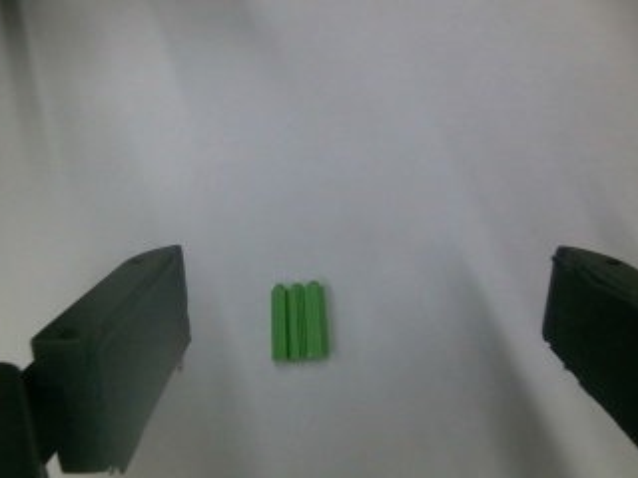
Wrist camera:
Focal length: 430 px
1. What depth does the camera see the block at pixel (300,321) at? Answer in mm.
149
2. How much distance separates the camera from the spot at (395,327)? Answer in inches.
5.7
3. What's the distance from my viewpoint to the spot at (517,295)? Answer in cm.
14.0
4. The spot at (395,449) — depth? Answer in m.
0.135
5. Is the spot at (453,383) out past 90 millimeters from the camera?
yes
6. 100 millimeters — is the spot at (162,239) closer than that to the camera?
no
